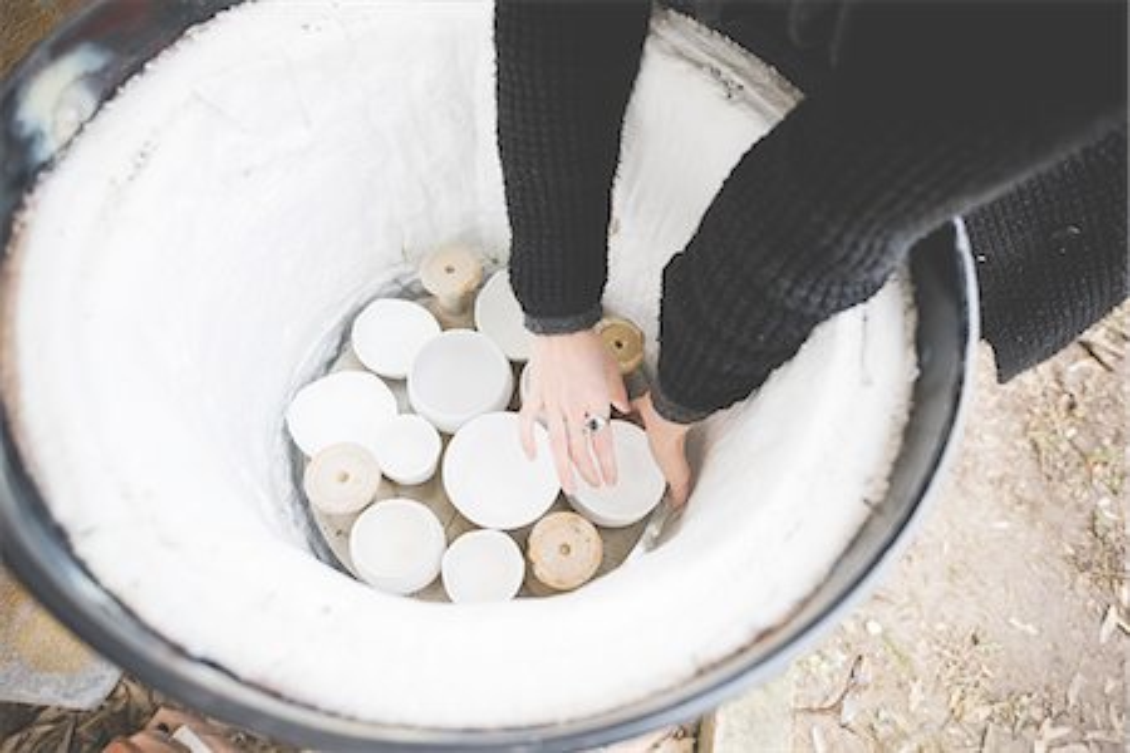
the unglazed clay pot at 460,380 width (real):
0.4 ft
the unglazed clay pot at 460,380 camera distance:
5.7 ft
